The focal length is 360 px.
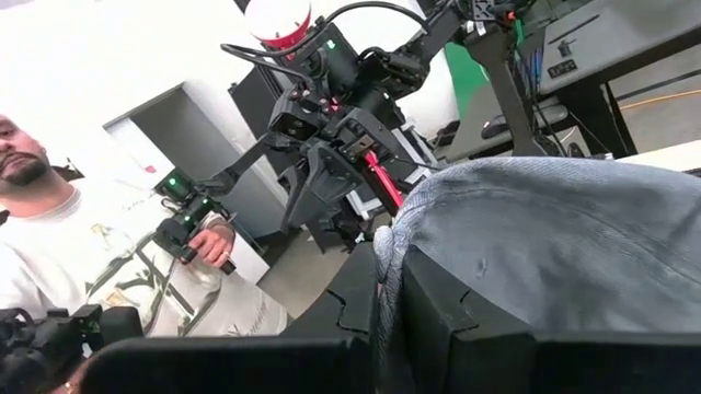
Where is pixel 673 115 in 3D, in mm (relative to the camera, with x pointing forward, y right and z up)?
(2126, 1918, 494)

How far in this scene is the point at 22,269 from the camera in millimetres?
766

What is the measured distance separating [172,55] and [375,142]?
165.80 inches

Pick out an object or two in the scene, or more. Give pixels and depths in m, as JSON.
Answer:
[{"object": "person", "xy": [66, 263], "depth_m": 0.811}]

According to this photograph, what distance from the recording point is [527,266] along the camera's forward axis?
0.132 meters

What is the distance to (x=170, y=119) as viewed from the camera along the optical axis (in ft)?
12.892

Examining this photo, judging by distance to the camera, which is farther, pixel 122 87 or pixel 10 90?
pixel 122 87

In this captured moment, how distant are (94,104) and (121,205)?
10.312ft

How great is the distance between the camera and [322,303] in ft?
0.223

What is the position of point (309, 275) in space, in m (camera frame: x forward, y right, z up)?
(3.614, -0.483, -0.800)

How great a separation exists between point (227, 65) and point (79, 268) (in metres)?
3.228

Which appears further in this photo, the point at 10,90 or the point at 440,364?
the point at 10,90

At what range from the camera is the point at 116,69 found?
138.76 inches

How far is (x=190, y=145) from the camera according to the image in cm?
400.5

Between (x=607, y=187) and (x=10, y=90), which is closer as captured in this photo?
(x=607, y=187)

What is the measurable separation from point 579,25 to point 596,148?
44.1 cm

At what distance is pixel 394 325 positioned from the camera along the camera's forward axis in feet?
0.294

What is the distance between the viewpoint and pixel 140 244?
35.15 inches
